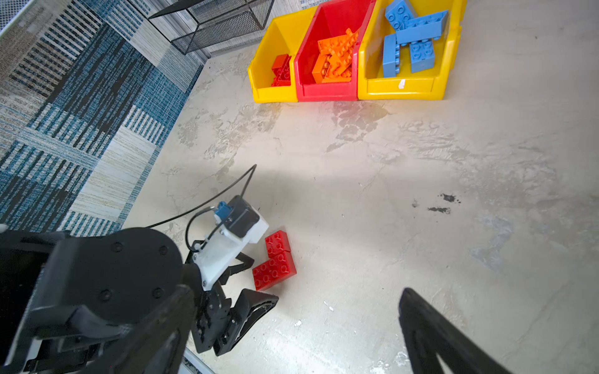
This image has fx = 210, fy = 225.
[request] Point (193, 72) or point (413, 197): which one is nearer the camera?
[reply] point (413, 197)
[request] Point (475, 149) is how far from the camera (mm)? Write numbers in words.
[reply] two hundred seventy-two millimetres
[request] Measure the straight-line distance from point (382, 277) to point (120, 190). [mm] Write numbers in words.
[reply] seven hundred fifty-six millimetres
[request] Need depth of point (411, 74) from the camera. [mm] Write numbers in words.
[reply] three hundred fifty-three millimetres
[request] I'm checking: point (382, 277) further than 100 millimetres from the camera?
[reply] yep
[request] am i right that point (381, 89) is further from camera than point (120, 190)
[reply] nope
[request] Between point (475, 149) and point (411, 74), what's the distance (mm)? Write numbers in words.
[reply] one hundred fifty-seven millimetres
